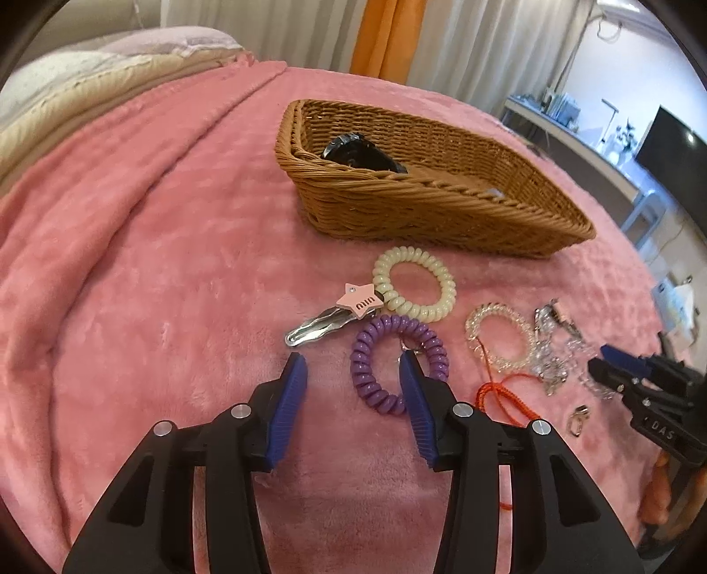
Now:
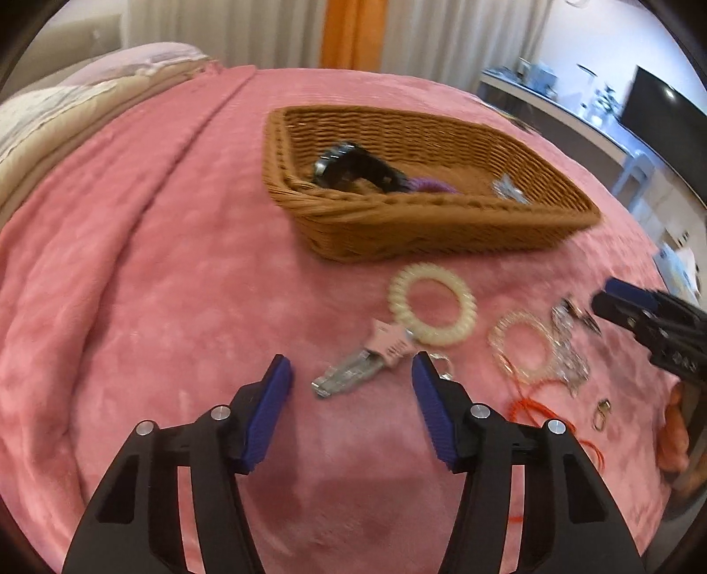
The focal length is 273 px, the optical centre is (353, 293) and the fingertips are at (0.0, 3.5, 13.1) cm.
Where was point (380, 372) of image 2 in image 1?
[348, 324]
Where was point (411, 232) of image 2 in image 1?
[401, 212]
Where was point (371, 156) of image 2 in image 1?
[377, 150]
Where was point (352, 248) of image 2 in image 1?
[345, 222]
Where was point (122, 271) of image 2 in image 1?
[134, 220]
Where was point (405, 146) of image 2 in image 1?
[413, 149]
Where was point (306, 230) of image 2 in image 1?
[307, 203]
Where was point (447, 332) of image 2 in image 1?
[424, 310]
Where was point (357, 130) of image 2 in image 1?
[370, 129]
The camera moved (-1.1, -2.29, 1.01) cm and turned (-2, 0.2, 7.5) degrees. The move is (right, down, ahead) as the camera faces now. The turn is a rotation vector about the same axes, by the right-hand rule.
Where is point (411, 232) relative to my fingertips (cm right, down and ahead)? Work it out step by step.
Match in image 1: (401, 212)
Lens distortion: small
Without the rotation = (401, 212) rotated by (2, -0.2, -7.5) degrees = (389, 196)
Disparity in y = 196 - 232 = -36 px
Pixels from centre = 196 - 293 = -97 px
Depth = (focal length · move down - pixels from centre · move ahead) / disparity = (273 · (-2.29) - (-97) · 1.01) / (-36) = (-625.17 - (-97.97)) / (-36) = -527.2 / (-36) = 14.6 cm
Right of the camera ≈ 3.2 cm
Down from the camera ≈ -3.4 cm
Offset = (right, down, depth) - fingertips = (3.2, -3.4, 14.6) - (0.0, 3.5, 13.1) = (3.2, -6.9, 1.5) cm
Between the fingers? no
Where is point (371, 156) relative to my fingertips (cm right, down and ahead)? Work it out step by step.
Match in image 1: (377, 150)
Lens distortion: too large to triangulate
Depth by eye ≈ 17.4 cm
Right of the camera ≈ 1.3 cm
Down from the camera ≈ -9.6 cm
Offset = (right, down, depth) - fingertips = (1.3, -9.6, 17.4) - (0.0, 3.5, 13.1) = (1.3, -13.1, 4.3) cm
Between the fingers? no
